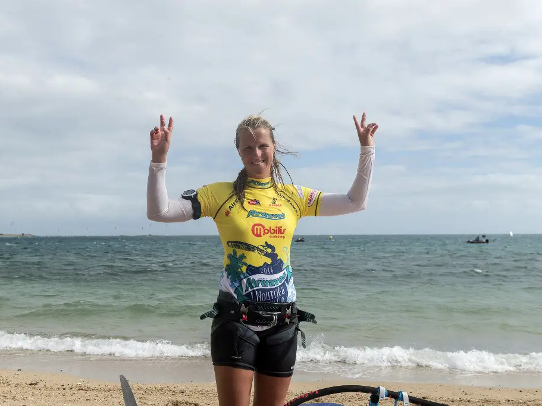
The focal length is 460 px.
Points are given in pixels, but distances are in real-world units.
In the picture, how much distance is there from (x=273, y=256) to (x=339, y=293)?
43.9 feet

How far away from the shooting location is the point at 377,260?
33.1 meters

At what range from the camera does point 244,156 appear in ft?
8.50

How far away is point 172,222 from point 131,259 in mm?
33507

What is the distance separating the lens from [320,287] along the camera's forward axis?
56.1 feet

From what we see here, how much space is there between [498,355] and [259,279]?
299 inches

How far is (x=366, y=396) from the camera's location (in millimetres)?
6184

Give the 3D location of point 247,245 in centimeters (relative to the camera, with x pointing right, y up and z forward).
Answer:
(-12, -23, 248)

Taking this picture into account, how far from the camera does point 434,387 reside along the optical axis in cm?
662

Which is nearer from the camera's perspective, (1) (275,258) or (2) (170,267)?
(1) (275,258)

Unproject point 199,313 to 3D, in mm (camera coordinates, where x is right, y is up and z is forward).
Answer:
(-1829, -2810, 11756)

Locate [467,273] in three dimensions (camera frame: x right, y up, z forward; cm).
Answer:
(986, -352, 2352)

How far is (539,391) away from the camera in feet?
21.6

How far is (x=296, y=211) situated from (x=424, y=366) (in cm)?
624

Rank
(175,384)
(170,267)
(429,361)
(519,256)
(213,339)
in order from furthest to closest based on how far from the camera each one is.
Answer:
(519,256) → (170,267) → (429,361) → (175,384) → (213,339)

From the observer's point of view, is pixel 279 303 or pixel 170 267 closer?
pixel 279 303

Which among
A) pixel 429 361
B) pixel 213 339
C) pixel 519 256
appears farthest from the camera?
pixel 519 256

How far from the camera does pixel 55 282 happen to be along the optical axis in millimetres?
18888

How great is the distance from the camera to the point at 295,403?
2.09 meters

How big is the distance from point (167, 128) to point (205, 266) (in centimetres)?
2517

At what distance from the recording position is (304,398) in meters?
2.12

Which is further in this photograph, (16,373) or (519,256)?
(519,256)

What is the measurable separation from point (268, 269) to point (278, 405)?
2.34 ft
